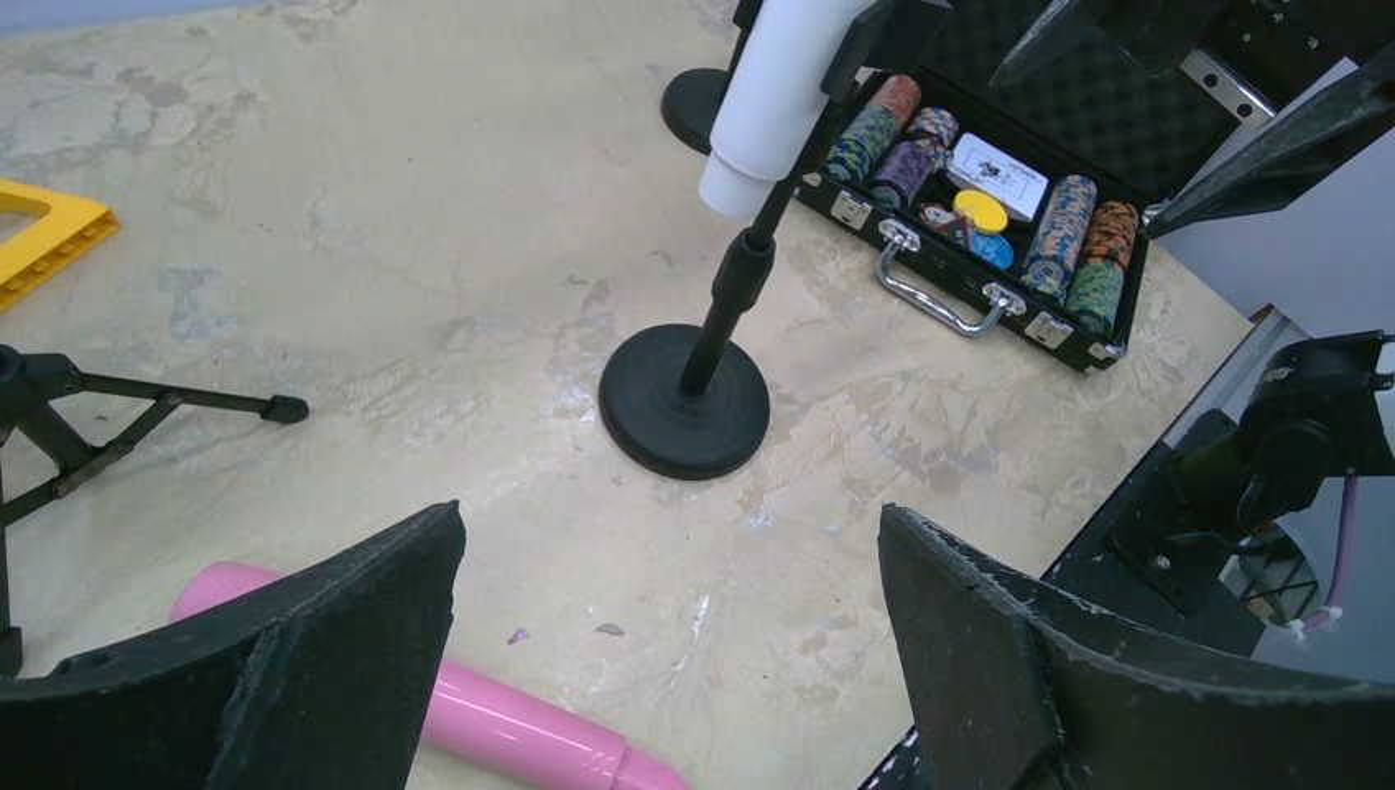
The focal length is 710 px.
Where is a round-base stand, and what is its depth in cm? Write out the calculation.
Location: (690, 436)
Edges: (605, 367), (762, 439)
Size in pixels = √((762 - 605)² + (439 - 367)²) = 173 px
Physical size ≈ 10.8 cm
Distance from the camera = focal length · physical size / size in pixels = 710 · 10.8 / 173 = 44.3 cm
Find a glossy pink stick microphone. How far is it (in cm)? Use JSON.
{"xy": [495, 724], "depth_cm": 30.6}
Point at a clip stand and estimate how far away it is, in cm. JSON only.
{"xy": [41, 377], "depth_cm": 27.7}
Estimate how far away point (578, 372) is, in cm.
45.1
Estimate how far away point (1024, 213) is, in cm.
62.7
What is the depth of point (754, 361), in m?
0.493
